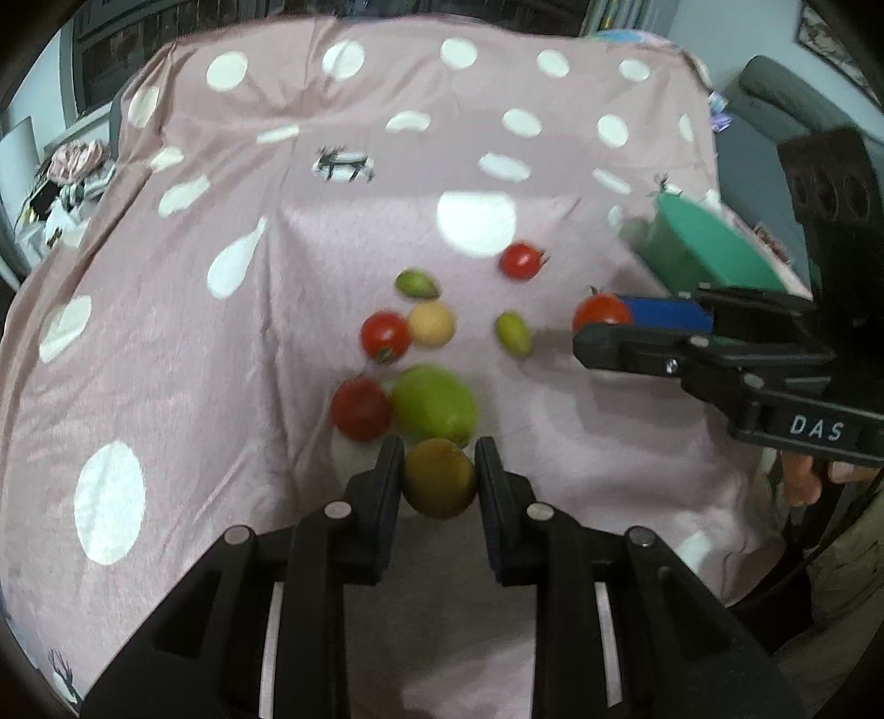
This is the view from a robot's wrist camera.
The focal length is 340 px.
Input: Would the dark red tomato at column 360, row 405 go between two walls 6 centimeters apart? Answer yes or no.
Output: yes
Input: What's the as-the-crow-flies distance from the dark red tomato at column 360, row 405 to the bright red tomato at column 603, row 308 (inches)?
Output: 4.3 inches
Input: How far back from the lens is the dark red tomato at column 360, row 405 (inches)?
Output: 5.6 inches
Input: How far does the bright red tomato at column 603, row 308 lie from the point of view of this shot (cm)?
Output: 12.6 centimeters
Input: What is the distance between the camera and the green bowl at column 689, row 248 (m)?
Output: 0.188 meters
